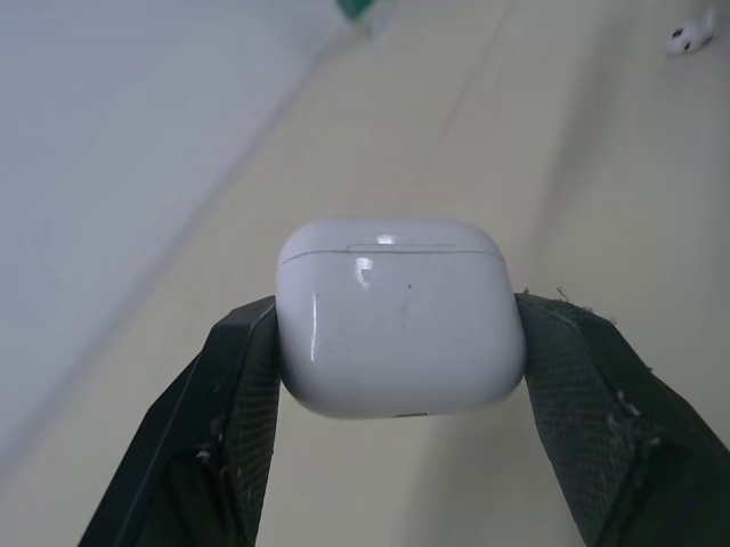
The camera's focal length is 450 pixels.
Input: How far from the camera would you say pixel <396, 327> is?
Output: 86 millimetres
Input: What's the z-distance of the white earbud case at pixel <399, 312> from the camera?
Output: 87 millimetres
